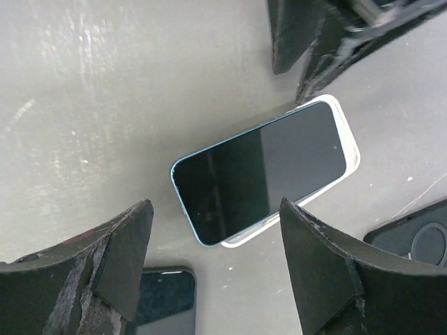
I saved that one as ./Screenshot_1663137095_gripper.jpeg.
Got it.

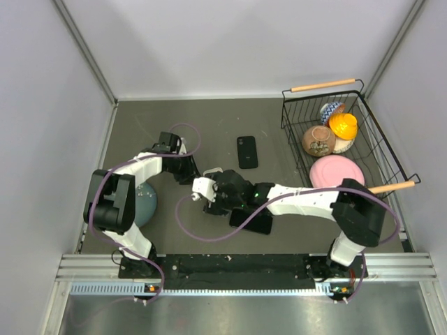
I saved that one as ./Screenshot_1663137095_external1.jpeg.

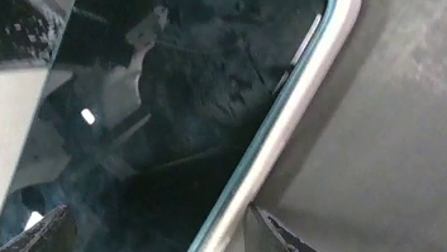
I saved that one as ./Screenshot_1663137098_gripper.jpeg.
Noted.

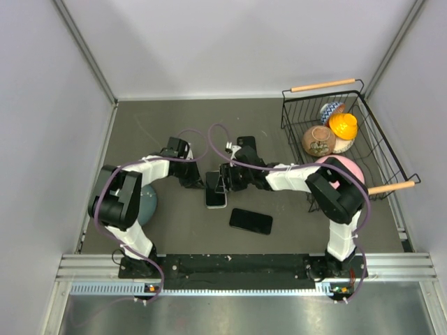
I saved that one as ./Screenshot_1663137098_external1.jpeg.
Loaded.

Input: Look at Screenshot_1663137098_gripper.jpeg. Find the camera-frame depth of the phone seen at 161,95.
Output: 0.141 meters.
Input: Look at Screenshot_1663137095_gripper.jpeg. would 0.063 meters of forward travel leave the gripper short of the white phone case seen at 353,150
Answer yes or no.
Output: Yes.
